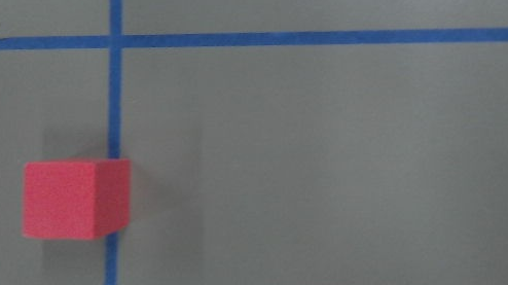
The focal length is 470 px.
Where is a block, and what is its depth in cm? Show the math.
Position in the image: (76, 199)
Endpoints: (76, 158), (76, 239)
Apparent size = 239 - 158 = 81 px
Real size ≈ 5.2 cm
Distance = focal length · real size / apparent size = 470 · 5.2 / 81 = 30.2 cm
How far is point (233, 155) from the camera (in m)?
0.35
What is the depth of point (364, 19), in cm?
34.3
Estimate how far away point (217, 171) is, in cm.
34.7
